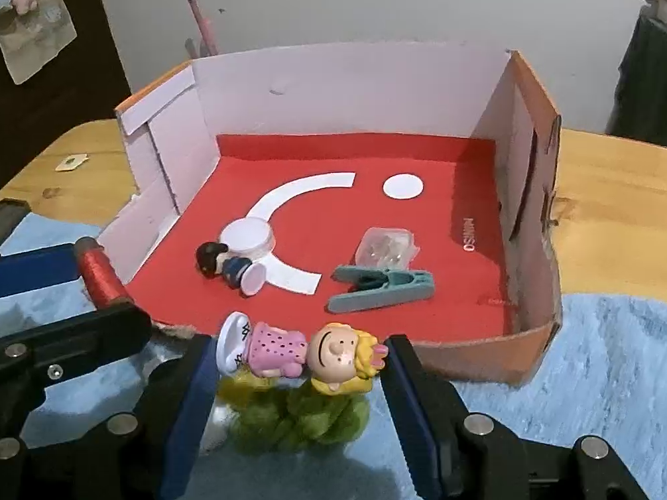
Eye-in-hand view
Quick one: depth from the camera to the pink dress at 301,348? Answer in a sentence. The pink dress at 301,348 sits 12.2 centimeters from the camera.
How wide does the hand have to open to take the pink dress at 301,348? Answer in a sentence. From the image, the width of the pink dress at 301,348 is estimated at 1.9 centimeters.
